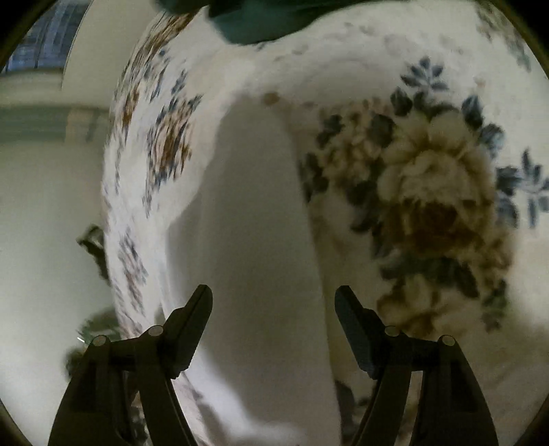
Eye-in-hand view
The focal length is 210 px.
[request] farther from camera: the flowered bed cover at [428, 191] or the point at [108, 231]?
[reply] The point at [108, 231] is the more distant one.
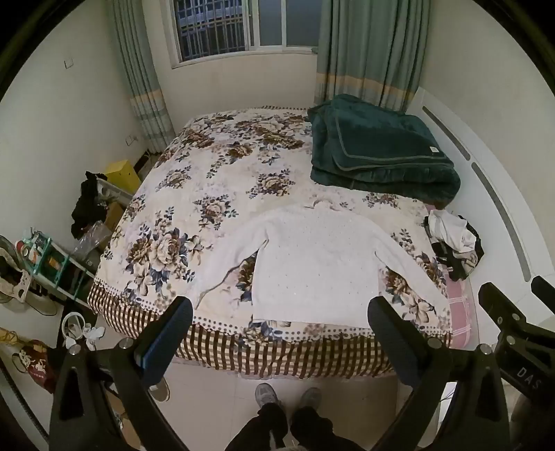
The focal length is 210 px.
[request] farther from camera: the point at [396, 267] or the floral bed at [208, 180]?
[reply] The floral bed at [208, 180] is the more distant one.
